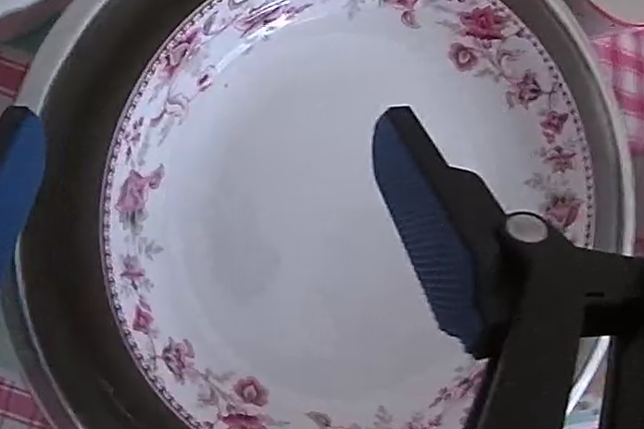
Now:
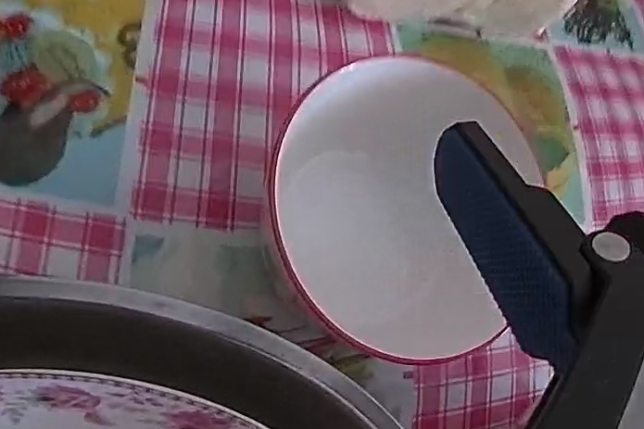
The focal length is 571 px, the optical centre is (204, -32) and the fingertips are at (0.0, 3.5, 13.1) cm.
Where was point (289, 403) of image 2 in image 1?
[541, 21]
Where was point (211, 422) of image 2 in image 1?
[492, 22]
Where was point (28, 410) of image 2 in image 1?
[365, 3]
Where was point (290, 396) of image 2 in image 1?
[545, 16]
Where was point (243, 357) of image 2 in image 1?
out of view
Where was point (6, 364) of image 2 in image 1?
out of view
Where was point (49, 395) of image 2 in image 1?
out of view
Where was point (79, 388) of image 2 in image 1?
out of view
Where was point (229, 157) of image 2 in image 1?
out of view
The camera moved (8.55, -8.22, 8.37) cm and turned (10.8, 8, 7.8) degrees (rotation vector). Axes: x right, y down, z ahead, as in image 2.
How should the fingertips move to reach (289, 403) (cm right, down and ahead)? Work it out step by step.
Match in image 1: (541, 21)
Lens distortion: too large to triangulate
Depth ~ 12.7 cm
Right of the camera ~ 2.4 cm
Down from the camera ~ 12.5 cm
From the fingertips = (right, down, depth) - fingertips = (2.4, 12.5, 12.7) - (0.0, 3.5, 13.1) = (2.4, 9.0, -0.4) cm
If I closed now, would that point be between the fingertips? no
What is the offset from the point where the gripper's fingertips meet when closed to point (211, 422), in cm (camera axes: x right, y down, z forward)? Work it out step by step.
Match in image 1: (492, 22)
Lens distortion: too large to triangulate
Depth ~ 12.3 cm
Right of the camera ~ 0.2 cm
Down from the camera ~ 12.8 cm
From the fingertips = (right, down, depth) - fingertips = (0.2, 12.8, 12.3) - (0.0, 3.5, 13.1) = (0.2, 9.3, -0.8) cm
If I closed now, would that point be between the fingertips? no
